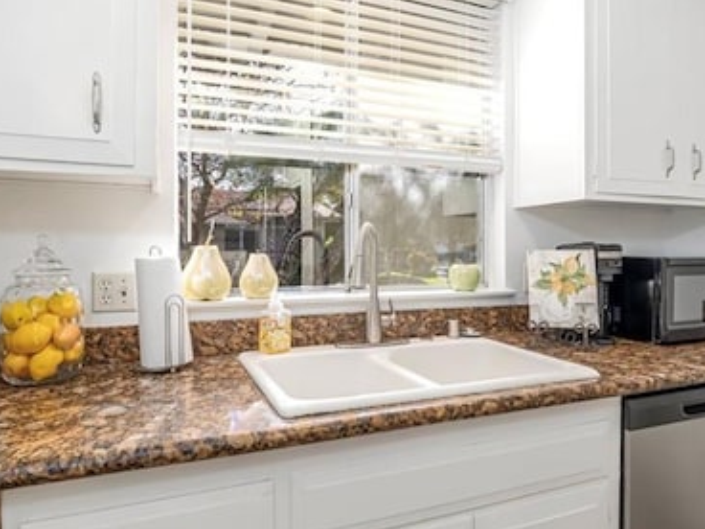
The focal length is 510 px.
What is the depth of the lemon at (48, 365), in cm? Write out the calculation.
Endpoints: (29, 375), (63, 352)
Real span ≈ 9.6 cm
Apparent span = sqrt((63 - 29)^2 + (375 - 352)^2) = 41 px
Distance from the camera = focal length * real span / apparent span = 510 * 9.6 / 41 = 119.4 cm
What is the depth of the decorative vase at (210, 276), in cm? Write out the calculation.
Endpoints: (207, 243), (207, 301)
Real span ≈ 17.4 cm
Apparent span = 301 - 243 = 58 px
Distance from the camera = focal length * real span / apparent span = 510 * 17.4 / 58 = 153.0 cm
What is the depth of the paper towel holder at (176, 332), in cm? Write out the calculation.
Endpoints: (173, 293), (178, 368)
Real span ≈ 19.7 cm
Apparent span = sqrt((178 - 173)^2 + (368 - 293)^2) = 75 px
Distance from the camera = focal length * real span / apparent span = 510 * 19.7 / 75 = 134.0 cm
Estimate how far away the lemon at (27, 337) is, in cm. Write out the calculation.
Endpoints: (11, 350), (51, 325)
Real span ≈ 11.1 cm
Apparent span = sqrt((51 - 11)^2 + (350 - 325)^2) = 47 px
Distance from the camera = focal length * real span / apparent span = 510 * 11.1 / 47 = 120.4 cm
